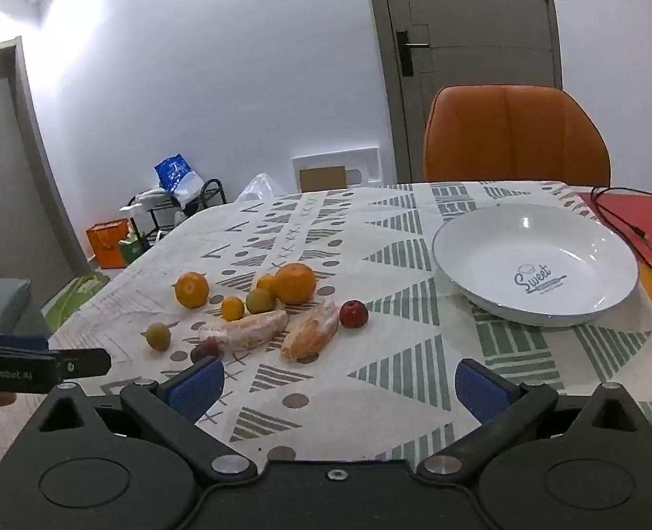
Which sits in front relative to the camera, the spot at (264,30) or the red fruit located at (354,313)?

the red fruit located at (354,313)

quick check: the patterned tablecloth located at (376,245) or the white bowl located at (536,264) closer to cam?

the white bowl

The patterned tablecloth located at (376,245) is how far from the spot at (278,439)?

0.263 meters

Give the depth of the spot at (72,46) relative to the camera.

1.739 meters

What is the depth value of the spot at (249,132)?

1.874 meters

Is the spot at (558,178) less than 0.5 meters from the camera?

no

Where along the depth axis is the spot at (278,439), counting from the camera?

0.222 meters

